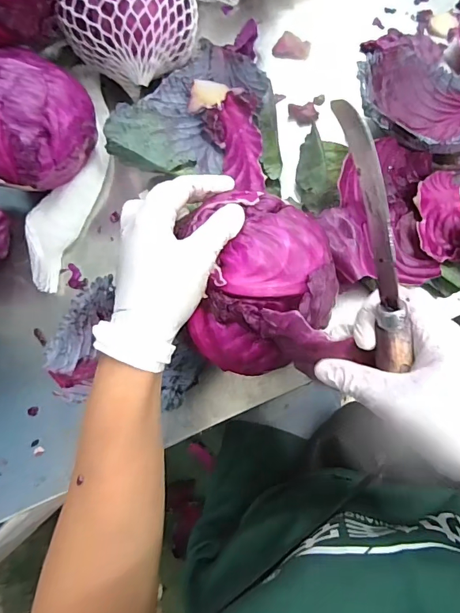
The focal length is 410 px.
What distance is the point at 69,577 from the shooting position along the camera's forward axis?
27.6cm

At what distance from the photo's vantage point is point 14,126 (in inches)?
13.54

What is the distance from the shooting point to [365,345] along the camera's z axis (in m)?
0.231

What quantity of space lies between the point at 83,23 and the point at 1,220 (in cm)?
19.9

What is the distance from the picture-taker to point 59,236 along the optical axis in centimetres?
43.5

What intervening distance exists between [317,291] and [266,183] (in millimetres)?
170

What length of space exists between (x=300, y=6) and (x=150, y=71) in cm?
22.2

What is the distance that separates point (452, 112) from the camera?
39.9cm

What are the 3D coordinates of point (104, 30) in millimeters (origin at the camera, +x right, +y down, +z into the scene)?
(-115, -257, 380)

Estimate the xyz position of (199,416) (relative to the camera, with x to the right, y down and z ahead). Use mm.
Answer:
(-27, 102, 399)

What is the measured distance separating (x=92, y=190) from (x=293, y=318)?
29.5cm

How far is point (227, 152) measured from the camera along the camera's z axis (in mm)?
432

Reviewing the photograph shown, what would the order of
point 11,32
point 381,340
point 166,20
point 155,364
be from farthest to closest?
point 166,20 > point 11,32 > point 155,364 > point 381,340

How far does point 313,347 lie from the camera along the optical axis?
0.831 ft

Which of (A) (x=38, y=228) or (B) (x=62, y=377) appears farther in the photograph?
(A) (x=38, y=228)

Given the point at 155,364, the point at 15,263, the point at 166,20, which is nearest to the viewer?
the point at 155,364

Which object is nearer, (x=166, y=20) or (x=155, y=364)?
(x=155, y=364)

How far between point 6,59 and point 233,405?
352mm

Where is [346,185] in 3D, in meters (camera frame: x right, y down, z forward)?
(0.113, -0.117, 0.375)

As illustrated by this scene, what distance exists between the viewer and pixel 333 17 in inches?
18.23

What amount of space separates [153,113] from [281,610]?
411 millimetres

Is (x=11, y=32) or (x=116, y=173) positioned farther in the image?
(x=116, y=173)

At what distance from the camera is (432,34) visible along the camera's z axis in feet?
1.403
